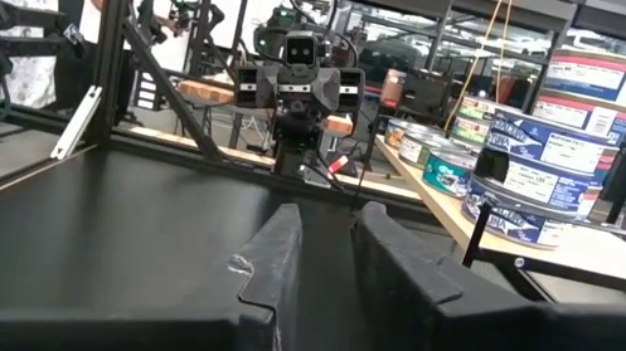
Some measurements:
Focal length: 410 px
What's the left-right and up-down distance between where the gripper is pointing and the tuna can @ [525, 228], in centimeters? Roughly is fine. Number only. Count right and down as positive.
17, 11
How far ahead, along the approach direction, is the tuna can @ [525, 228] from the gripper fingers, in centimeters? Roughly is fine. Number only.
18
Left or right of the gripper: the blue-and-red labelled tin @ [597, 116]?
right
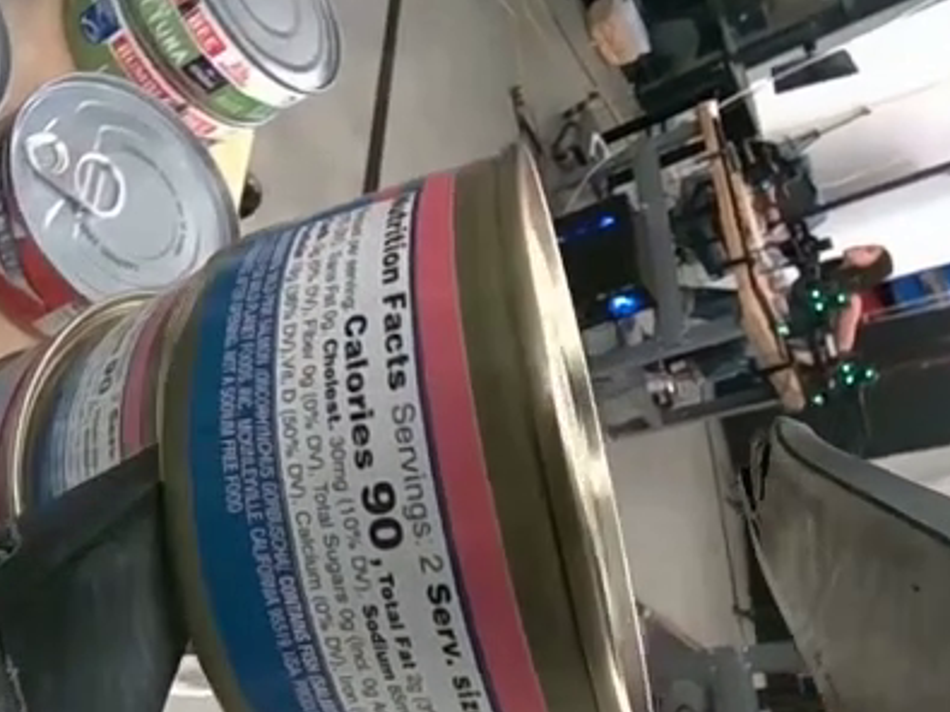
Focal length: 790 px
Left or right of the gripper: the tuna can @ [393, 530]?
left
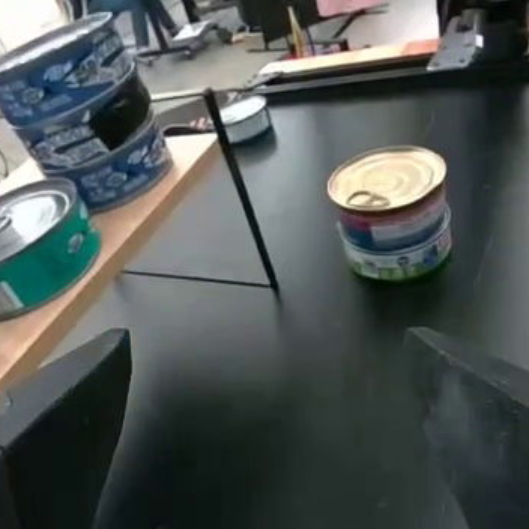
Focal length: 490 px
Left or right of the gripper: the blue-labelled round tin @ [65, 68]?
left
